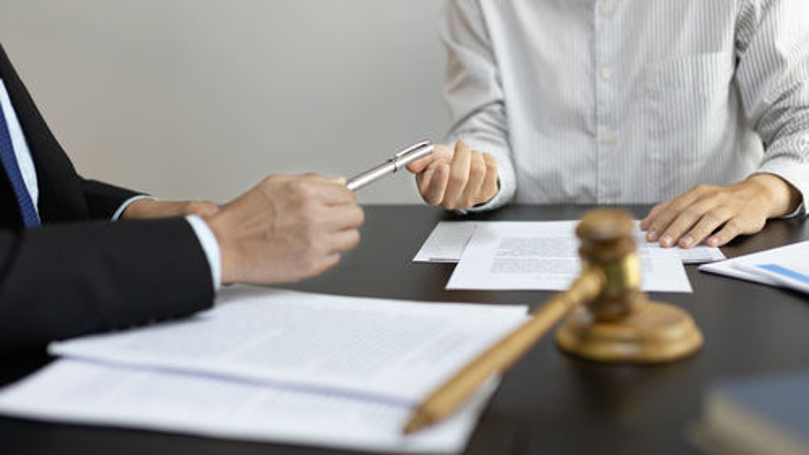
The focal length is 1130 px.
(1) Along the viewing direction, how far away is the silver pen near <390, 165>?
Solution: Approximately 40.2 in
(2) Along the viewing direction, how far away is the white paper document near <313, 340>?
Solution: Approximately 30.1 in
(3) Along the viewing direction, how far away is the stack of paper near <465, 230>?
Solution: Approximately 43.9 in
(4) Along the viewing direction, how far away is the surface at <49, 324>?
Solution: Approximately 30.8 in
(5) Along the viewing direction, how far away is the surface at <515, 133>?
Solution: Approximately 56.0 in
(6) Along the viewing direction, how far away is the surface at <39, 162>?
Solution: Approximately 42.0 in
